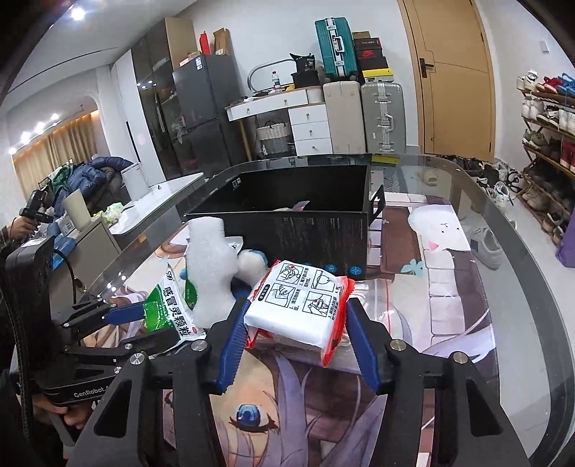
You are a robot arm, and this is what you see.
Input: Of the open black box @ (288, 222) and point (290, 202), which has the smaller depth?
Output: The open black box @ (288, 222), by the look of it.
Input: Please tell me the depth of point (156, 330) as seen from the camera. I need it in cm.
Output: About 14.6 cm.
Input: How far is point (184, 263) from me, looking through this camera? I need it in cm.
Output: It's 26.5 cm away.
